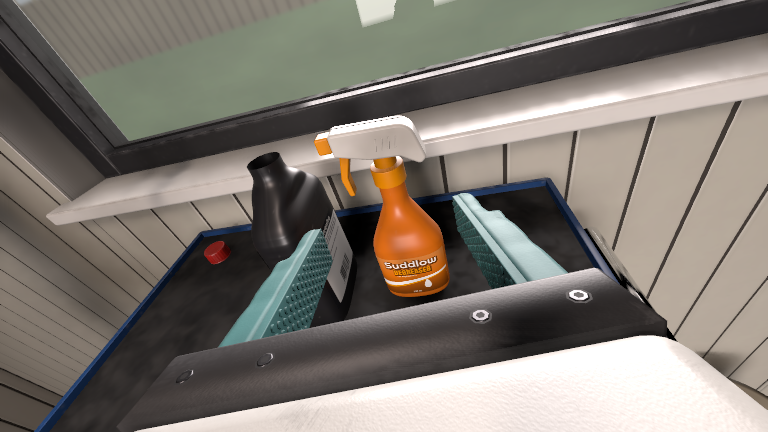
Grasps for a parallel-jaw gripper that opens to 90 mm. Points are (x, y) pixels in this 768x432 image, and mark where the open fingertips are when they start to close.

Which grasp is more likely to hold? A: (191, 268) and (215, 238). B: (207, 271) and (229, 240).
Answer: B

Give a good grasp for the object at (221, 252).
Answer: [[204, 265], [234, 244]]

